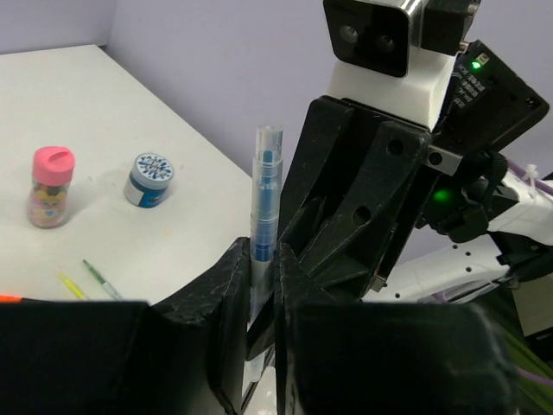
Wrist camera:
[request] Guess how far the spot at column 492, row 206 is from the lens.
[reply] Approximately 28.2 centimeters.
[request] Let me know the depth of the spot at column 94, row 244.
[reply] Approximately 49.0 centimeters.
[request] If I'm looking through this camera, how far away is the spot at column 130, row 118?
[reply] Approximately 68.8 centimeters.
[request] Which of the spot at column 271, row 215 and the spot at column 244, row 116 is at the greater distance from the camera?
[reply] The spot at column 244, row 116.
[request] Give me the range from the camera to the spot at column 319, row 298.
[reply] Approximately 8.4 centimeters.
